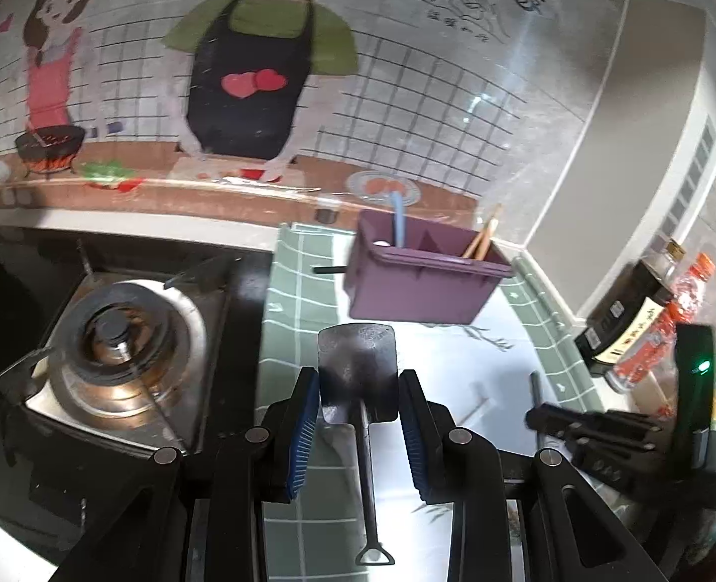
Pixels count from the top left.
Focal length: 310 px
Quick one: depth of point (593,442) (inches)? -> ~5.4 inches
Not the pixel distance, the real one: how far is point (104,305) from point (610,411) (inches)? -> ~18.8 inches
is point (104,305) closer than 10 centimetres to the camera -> no
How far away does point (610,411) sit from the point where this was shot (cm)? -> ~18.3 centimetres
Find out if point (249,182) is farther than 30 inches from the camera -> no
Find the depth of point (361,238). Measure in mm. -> ~328 millimetres
